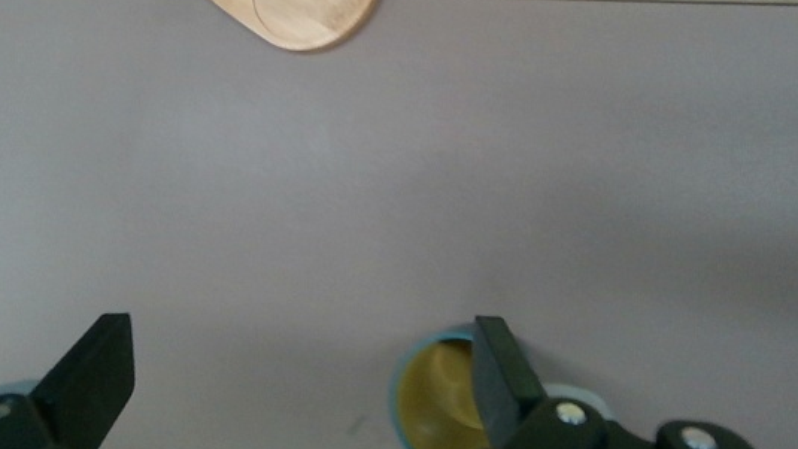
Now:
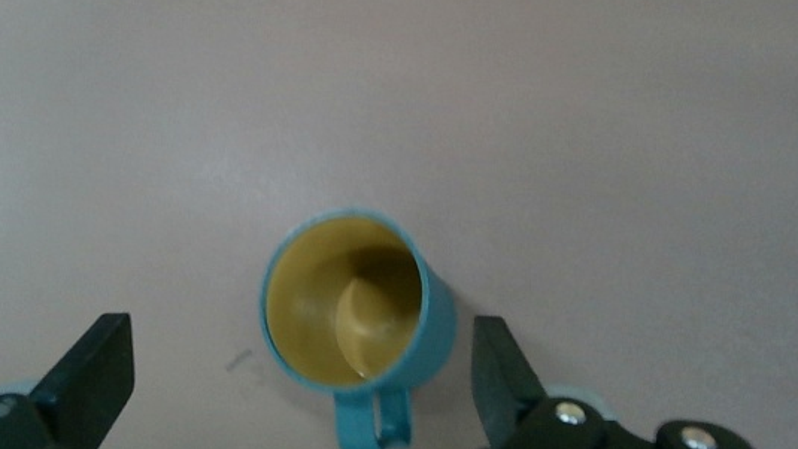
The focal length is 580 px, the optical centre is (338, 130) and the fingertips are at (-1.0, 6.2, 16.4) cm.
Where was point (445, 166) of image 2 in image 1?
[493, 230]
